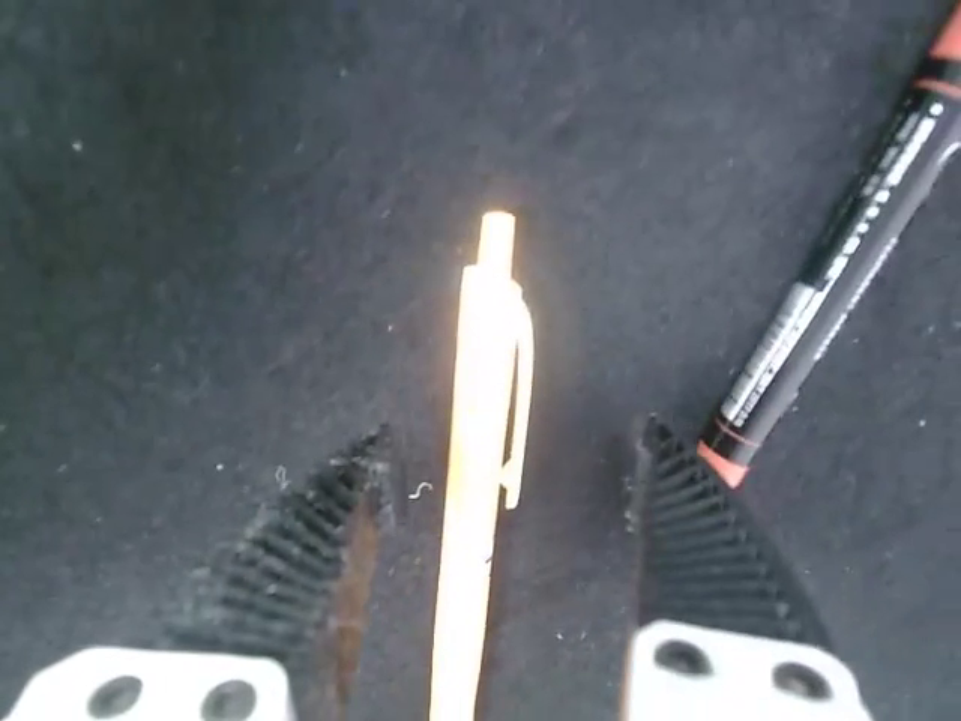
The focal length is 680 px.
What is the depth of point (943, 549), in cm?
15.5
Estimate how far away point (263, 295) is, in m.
0.127
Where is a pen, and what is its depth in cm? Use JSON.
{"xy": [488, 332], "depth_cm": 12.7}
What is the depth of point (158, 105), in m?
0.114
